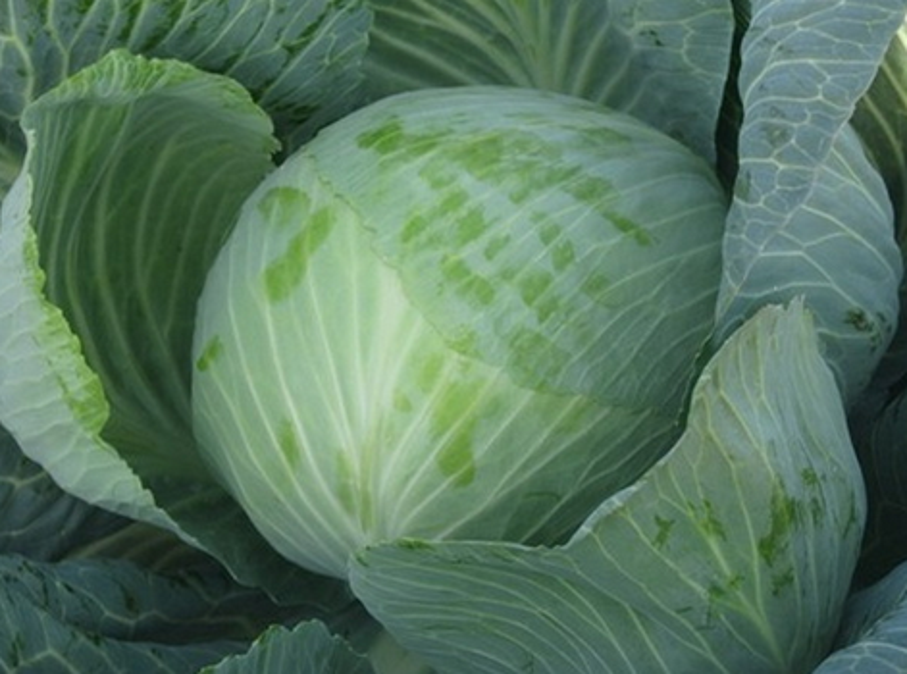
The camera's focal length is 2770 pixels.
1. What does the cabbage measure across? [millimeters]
200 mm
